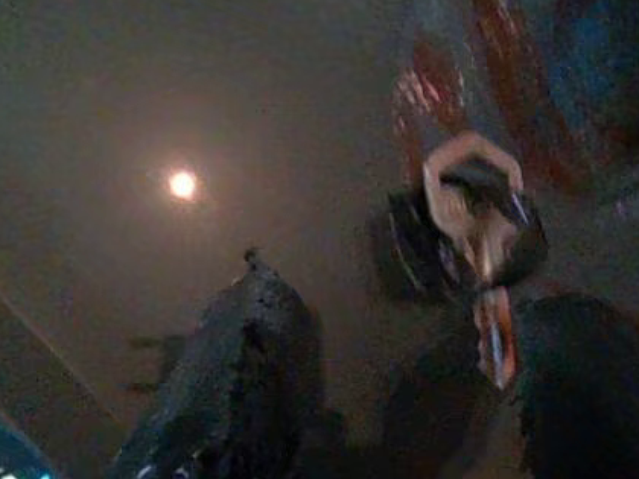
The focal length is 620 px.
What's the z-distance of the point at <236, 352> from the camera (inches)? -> 3.0 inches
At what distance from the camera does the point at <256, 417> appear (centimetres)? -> 7.3 centimetres
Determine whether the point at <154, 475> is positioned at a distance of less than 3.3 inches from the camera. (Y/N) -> Y
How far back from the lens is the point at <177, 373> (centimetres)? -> 7.7 centimetres
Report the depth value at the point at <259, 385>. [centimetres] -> 7.6 centimetres
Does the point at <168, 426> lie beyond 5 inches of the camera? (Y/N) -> N
